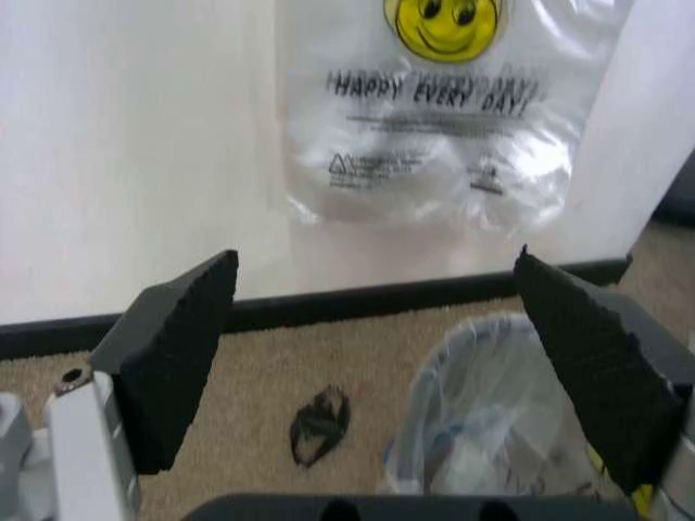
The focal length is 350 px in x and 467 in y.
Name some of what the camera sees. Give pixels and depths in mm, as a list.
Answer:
- bag-covered bin (489, 417): 312 mm

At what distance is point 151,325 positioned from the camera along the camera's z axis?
82mm

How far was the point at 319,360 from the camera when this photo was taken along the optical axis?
1.820 feet

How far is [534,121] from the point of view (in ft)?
1.311

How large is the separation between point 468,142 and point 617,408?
0.364m

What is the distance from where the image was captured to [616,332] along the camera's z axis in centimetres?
8.2

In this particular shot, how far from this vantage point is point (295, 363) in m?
0.548

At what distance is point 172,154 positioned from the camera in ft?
1.320

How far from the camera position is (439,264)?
1.929ft

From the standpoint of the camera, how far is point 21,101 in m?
0.344

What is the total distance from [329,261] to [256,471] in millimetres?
238

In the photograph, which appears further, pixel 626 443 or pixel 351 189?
pixel 351 189

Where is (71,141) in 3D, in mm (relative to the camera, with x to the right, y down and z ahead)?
(-292, -95, 372)

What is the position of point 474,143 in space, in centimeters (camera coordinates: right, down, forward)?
(15.1, -10.3, 41.4)

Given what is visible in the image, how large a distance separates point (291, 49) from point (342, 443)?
1.238 feet

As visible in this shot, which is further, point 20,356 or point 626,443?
point 20,356

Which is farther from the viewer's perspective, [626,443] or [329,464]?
[329,464]

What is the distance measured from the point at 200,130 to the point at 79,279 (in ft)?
0.780
